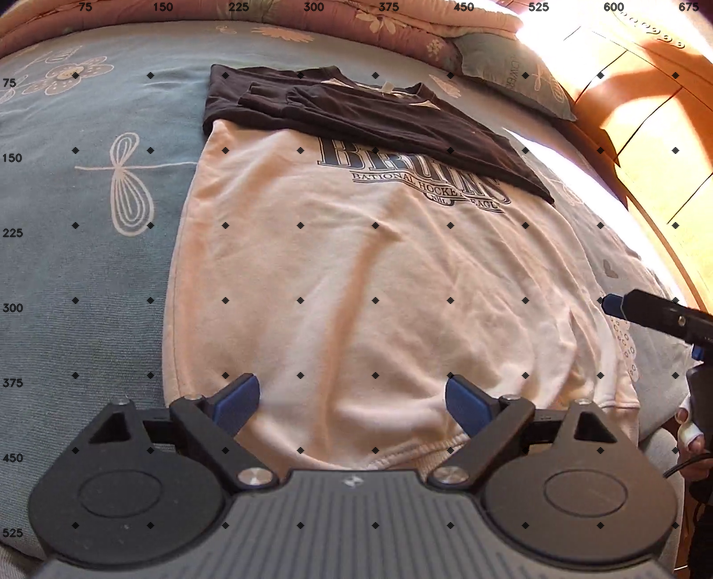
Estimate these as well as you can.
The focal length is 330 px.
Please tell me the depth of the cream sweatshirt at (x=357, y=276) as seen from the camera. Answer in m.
~0.203 meters

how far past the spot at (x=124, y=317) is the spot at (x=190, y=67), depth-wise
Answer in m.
~0.191 meters

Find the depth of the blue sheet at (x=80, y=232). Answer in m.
~0.163 meters

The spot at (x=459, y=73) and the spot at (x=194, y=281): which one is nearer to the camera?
The spot at (x=194, y=281)

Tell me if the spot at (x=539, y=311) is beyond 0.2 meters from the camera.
Yep

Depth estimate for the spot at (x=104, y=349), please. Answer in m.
~0.136 meters

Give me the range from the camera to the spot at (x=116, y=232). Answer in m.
~0.172 meters

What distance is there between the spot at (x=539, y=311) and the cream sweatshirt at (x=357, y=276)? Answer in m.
~0.159 meters

